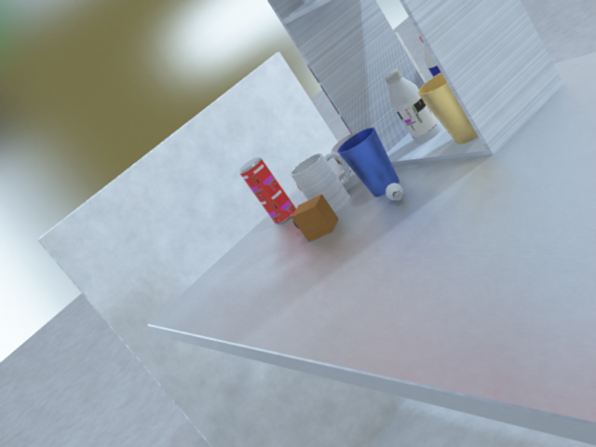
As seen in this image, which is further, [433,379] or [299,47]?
[299,47]

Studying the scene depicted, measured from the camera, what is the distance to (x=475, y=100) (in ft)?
3.666

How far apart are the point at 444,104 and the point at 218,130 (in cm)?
74.9

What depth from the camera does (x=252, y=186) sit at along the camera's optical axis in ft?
4.726

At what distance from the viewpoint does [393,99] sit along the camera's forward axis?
1.325 metres

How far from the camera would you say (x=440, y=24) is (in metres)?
1.086

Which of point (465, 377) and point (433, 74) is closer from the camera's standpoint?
point (465, 377)

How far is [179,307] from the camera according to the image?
4.606ft

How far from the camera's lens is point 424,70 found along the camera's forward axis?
202.14 inches

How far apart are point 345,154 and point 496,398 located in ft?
2.124

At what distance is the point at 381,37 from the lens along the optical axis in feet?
4.648

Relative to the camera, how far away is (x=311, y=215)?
4.127ft

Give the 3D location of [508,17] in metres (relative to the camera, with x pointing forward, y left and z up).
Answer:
(1.149, -0.330, 0.322)

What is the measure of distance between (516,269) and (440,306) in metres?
0.096

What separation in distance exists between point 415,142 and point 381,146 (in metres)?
0.136

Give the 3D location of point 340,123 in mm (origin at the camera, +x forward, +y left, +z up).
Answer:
(5269, -304, 717)

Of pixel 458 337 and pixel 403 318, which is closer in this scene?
pixel 458 337
